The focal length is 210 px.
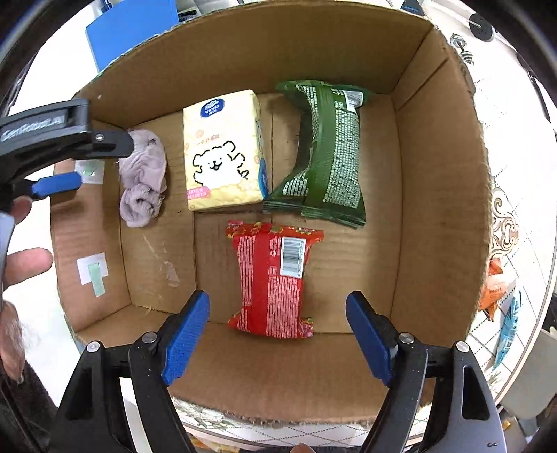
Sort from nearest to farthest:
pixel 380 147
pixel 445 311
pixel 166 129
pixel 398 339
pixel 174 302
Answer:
pixel 398 339, pixel 445 311, pixel 380 147, pixel 166 129, pixel 174 302

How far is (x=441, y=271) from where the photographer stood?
10.7cm

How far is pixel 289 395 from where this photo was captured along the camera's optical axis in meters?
0.12

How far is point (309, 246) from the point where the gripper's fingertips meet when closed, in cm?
5.0

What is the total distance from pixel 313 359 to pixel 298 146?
0.18m

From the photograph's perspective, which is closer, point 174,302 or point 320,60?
point 320,60

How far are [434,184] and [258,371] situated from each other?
18.8 cm

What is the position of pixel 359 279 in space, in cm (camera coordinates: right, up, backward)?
(7.5, -4.0, -18.3)

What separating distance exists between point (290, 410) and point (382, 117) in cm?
24.5

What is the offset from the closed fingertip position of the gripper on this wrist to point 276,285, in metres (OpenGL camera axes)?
(-0.002, -0.003, -0.037)

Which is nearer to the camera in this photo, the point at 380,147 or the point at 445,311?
the point at 445,311

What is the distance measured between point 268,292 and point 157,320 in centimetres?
14.7

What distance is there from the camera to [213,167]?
14.9cm

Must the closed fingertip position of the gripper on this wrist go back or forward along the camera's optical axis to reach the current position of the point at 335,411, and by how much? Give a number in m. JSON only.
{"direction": "back", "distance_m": 0.031}

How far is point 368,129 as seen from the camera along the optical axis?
0.17m

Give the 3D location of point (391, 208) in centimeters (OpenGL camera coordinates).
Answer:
(10.2, 2.4, -17.1)

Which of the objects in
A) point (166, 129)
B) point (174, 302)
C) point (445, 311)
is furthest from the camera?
point (174, 302)

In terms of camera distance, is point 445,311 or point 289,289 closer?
point 445,311

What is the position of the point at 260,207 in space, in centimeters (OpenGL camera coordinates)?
(-1.6, 2.6, -19.0)

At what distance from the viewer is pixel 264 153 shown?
0.18 m

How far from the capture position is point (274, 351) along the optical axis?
169 mm

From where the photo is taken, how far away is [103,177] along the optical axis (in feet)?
0.61

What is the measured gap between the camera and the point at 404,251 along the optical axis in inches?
6.49

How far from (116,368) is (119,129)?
274mm

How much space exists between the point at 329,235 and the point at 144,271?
0.22 meters

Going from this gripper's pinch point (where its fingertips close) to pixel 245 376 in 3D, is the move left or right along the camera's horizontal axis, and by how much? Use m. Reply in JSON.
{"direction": "left", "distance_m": 0.026}

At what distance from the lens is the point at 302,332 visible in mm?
174
